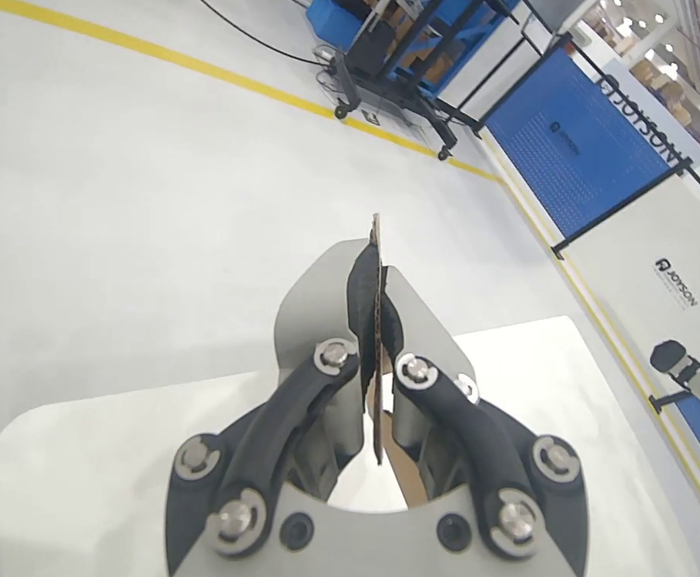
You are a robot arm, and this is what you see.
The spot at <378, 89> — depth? Approx. 2251 millimeters
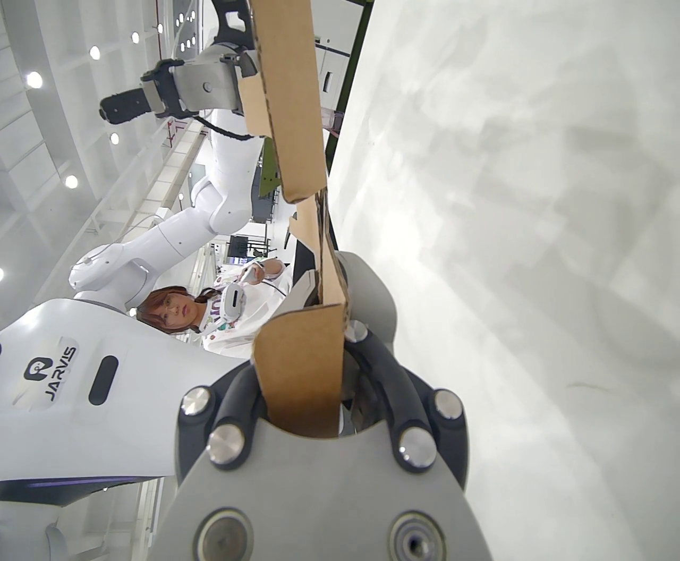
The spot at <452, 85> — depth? Approx. 254 millimeters
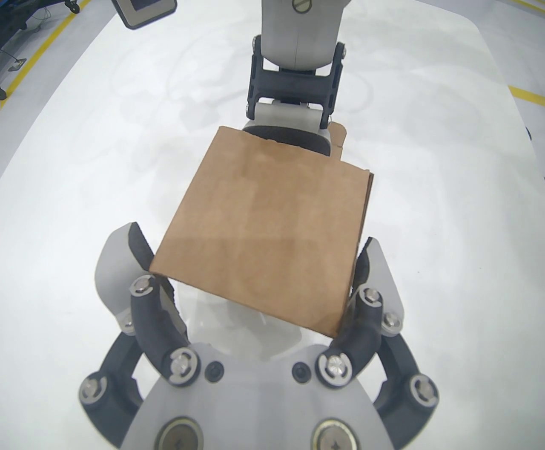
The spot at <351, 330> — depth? Approx. 69 millimeters
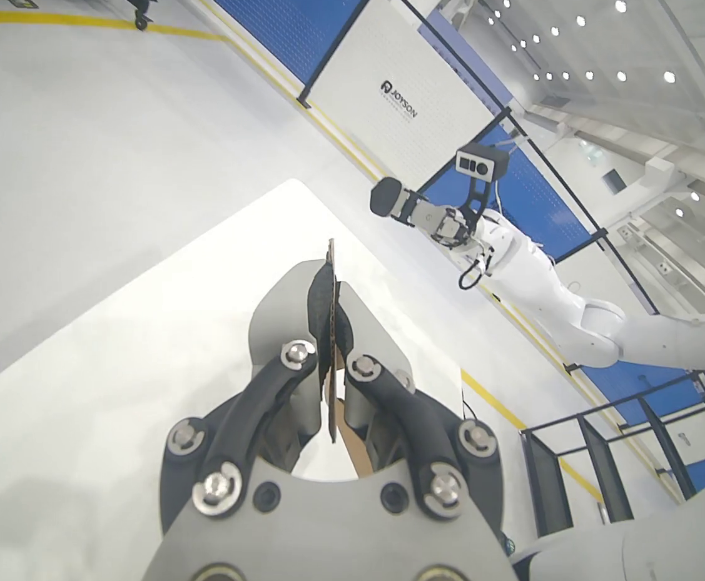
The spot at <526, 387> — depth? Approx. 2561 millimeters
